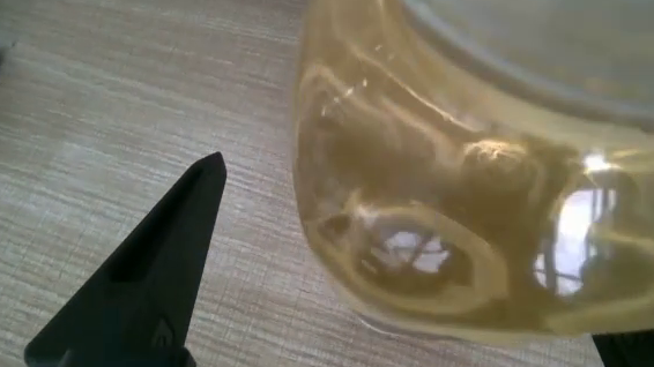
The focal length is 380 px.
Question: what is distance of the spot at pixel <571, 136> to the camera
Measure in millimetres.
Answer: around 182mm

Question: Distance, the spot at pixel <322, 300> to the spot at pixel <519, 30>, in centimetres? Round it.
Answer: around 18cm

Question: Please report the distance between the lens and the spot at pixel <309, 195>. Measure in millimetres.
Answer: around 185mm

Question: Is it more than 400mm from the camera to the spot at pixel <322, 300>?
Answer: no

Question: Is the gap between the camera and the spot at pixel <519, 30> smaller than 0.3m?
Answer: yes

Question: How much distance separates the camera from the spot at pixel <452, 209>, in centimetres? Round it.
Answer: around 17cm

